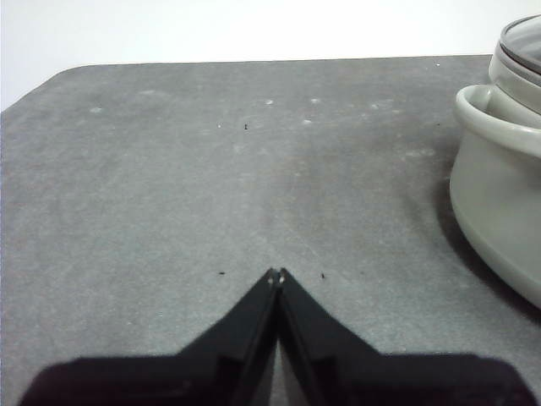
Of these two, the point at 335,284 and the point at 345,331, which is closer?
the point at 345,331

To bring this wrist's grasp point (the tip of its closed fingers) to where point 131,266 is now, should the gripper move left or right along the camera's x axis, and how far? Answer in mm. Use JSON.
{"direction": "left", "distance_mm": 107}

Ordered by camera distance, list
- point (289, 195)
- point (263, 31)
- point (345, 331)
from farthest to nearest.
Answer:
point (263, 31)
point (289, 195)
point (345, 331)

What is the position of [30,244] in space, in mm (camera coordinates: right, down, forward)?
(-197, 32, 308)

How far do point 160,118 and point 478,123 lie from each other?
1.339 ft

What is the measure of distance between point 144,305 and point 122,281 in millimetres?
31

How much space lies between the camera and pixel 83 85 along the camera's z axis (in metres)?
0.626

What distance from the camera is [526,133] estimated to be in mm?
177

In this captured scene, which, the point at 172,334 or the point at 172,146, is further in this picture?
the point at 172,146

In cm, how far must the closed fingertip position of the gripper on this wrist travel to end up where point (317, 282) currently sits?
14.1

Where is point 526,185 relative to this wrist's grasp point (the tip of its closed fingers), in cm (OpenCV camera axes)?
(13.3, -3.6, 7.3)

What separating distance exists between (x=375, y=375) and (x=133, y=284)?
0.809ft

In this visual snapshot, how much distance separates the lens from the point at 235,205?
1.128 ft

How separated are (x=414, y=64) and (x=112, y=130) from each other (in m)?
0.501

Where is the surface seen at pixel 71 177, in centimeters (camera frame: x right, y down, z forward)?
(-20.7, -2.7, 39.0)

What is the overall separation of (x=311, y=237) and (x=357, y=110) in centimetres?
26.8

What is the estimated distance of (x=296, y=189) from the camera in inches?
14.27

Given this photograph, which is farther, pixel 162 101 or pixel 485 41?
pixel 485 41

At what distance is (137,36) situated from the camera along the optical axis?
0.691 m

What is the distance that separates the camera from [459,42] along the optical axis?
2.265 feet

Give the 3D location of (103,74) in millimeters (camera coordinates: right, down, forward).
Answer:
(-301, -224, 670)

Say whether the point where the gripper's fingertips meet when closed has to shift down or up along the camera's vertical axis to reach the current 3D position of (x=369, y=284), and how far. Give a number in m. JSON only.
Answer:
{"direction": "down", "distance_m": 0.029}

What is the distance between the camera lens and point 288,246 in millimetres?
299

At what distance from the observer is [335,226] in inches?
12.50

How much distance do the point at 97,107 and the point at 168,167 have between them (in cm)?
21.7

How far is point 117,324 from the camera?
0.243 meters

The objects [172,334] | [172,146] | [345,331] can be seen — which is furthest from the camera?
[172,146]
